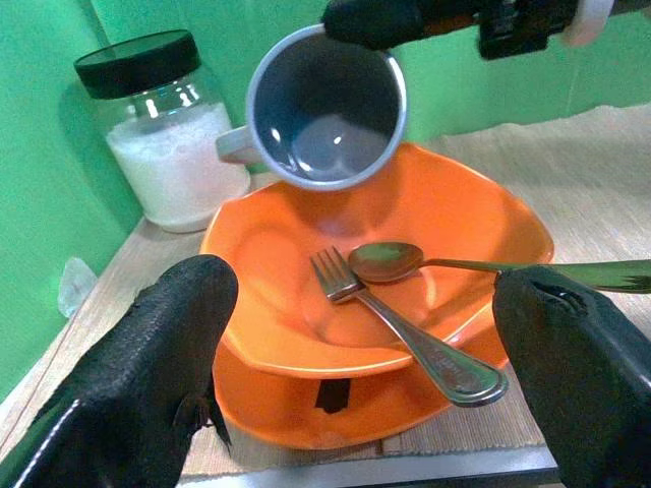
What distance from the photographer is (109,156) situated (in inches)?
14.68

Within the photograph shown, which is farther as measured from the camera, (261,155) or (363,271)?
(363,271)

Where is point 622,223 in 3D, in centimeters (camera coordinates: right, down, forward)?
(21.2, -1.5, 29.5)

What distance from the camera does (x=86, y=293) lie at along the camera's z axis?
329 mm

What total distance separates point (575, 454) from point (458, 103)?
1.344ft

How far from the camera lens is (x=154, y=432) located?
6.4 centimetres

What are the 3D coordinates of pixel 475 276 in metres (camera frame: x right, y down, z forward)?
(0.082, 0.018, 0.230)

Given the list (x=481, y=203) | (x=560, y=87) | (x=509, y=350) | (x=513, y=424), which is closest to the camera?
(x=509, y=350)

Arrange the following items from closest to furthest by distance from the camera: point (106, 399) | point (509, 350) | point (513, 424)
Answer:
1. point (106, 399)
2. point (509, 350)
3. point (513, 424)

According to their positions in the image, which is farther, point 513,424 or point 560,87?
point 560,87

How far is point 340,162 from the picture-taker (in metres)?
0.231

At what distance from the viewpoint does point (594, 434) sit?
0.067 meters

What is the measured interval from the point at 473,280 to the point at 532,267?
144mm

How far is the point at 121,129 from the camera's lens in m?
0.323

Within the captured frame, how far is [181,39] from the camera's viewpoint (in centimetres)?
31.3

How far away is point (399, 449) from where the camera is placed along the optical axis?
7.64 inches

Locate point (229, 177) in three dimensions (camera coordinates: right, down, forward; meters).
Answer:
(-0.092, -0.061, 0.381)

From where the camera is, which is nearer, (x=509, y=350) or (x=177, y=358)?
(x=177, y=358)

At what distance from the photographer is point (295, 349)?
18.8cm

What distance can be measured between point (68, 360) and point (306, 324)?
172 millimetres

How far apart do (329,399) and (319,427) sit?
17 millimetres

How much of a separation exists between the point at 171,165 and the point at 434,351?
27.1cm

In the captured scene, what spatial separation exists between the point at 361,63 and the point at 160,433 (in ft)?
0.641
